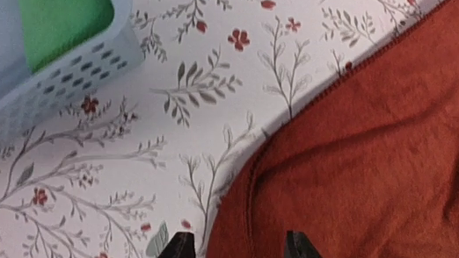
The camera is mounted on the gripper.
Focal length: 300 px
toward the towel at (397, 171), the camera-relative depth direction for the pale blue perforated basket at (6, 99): farther
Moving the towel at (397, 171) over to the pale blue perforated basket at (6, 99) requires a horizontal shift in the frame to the left.
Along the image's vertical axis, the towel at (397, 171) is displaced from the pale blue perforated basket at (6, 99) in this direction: down.
